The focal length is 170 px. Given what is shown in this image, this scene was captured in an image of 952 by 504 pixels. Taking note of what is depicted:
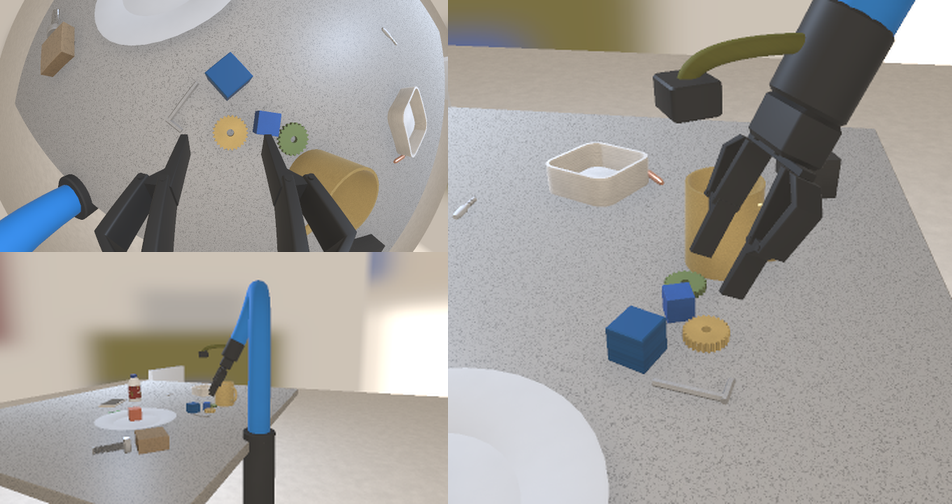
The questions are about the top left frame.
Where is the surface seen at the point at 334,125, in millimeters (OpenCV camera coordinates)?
(159, -1, 205)

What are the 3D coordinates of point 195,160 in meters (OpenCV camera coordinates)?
(-0.036, 0.044, 0.209)

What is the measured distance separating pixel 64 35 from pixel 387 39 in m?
0.63

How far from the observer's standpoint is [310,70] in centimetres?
20.1

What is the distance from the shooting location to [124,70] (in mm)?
202

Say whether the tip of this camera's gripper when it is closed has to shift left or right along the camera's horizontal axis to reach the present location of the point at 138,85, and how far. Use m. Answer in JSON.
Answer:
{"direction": "left", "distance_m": 0.118}

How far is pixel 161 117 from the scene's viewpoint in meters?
0.21

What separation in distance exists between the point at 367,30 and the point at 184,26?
324mm

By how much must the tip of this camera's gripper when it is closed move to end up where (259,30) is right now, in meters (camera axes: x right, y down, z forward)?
(0.046, -0.144, 0.062)

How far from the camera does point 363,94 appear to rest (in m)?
0.20

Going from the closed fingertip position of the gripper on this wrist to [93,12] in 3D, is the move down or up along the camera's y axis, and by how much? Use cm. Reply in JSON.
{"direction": "up", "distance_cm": 23.1}

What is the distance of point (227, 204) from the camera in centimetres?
21.3

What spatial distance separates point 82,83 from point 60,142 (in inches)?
5.13

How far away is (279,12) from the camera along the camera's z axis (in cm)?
19.6

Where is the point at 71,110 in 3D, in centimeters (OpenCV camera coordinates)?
(-26.6, -2.8, 20.6)

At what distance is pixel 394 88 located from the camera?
20.0cm

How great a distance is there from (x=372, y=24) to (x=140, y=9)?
0.42m

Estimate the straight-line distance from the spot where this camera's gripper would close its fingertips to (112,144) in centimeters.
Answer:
18.3

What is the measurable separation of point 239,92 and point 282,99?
0.06m

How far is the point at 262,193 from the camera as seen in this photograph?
0.21m

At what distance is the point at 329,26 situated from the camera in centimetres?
19.6

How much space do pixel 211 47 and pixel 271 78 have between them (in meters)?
0.09
